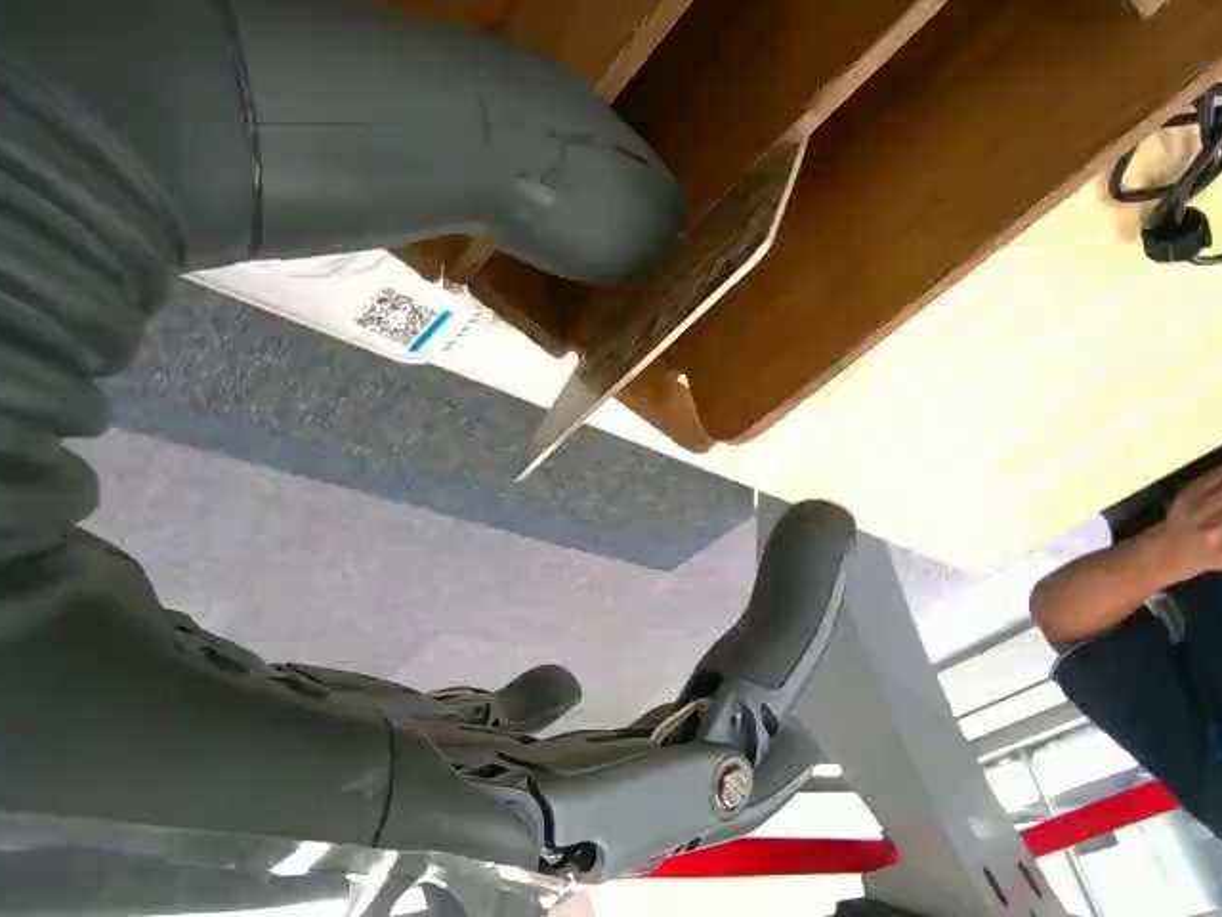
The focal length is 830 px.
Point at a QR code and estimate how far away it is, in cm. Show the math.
Pixel: (396, 316)
Edge pixels: (368, 305), (424, 329)
Size in pixels = sqrt((424 - 368)^2 + (329 - 305)^2) = 61 px
Real size ≈ 1.9 cm
Distance from the camera = focal length * real size / size in pixels = 830 * 1.9 / 61 = 25.9 cm
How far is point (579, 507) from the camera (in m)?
1.835
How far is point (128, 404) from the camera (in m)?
1.314
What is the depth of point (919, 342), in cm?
37.2
